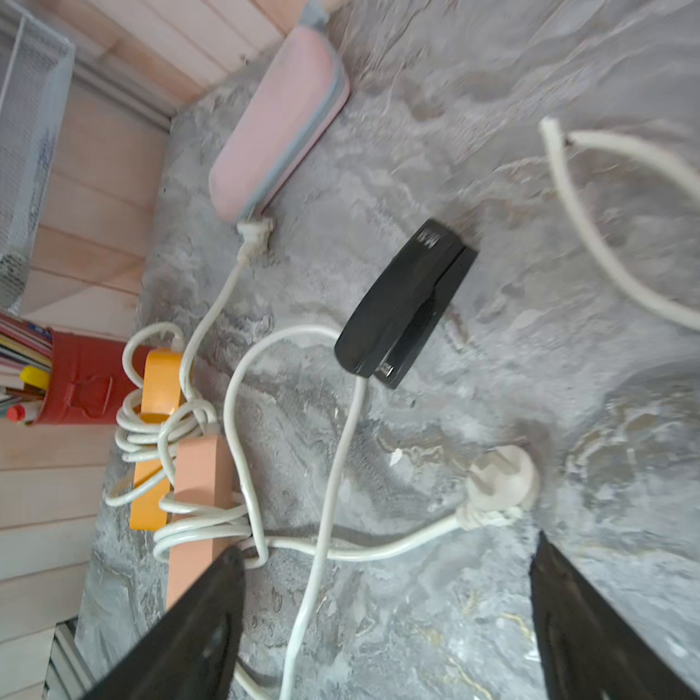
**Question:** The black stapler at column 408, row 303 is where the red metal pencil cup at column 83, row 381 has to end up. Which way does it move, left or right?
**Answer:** Right.

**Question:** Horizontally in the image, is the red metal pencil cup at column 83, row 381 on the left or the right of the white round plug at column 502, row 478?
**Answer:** Left.

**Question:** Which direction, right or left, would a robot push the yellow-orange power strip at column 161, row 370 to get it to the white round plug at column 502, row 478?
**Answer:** Right.

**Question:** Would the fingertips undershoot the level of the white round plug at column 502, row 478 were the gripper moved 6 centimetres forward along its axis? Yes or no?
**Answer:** Yes.

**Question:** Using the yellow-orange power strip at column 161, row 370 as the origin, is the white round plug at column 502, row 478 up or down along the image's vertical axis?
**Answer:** Down.

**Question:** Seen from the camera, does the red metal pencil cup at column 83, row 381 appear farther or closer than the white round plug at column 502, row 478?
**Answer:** Farther.

